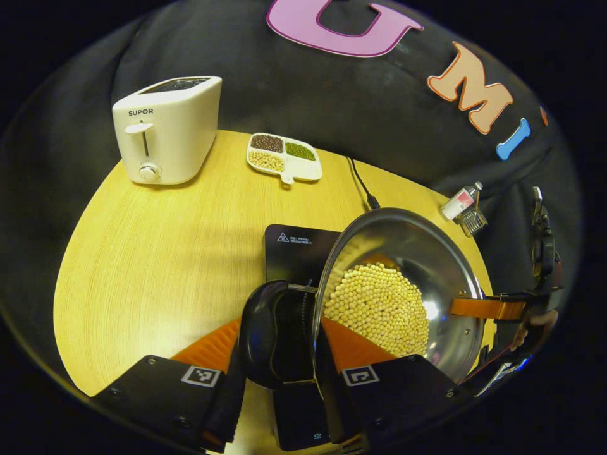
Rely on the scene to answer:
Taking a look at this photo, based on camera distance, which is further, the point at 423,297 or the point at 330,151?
the point at 330,151

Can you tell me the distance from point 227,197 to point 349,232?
0.646ft

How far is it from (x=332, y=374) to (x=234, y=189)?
0.286 metres

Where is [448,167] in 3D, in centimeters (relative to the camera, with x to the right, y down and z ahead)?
(49.1, -22.7, 52.0)

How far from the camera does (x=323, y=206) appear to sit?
0.347m

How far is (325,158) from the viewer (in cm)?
45.3

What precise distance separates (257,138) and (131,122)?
280mm

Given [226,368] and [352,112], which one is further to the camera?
[352,112]

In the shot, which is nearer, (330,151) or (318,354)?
(318,354)

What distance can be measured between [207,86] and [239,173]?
0.174 m

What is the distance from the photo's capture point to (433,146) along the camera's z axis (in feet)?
1.504

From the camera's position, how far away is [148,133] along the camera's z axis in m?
0.147

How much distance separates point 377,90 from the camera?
1.064 feet

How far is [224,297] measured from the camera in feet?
0.625

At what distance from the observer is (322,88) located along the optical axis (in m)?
0.323

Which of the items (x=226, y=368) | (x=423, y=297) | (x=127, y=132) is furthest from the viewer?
(x=423, y=297)

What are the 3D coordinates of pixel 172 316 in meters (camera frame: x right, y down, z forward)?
(-0.129, 0.101, 0.152)

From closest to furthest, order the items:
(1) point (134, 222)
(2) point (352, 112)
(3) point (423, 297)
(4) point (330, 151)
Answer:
1. (1) point (134, 222)
2. (3) point (423, 297)
3. (2) point (352, 112)
4. (4) point (330, 151)

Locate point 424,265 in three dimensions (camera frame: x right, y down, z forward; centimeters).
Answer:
(15.9, 5.4, 22.5)

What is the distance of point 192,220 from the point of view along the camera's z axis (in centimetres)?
22.5

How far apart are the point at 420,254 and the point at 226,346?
0.769 ft

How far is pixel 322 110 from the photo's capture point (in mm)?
373

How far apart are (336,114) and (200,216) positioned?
373 millimetres
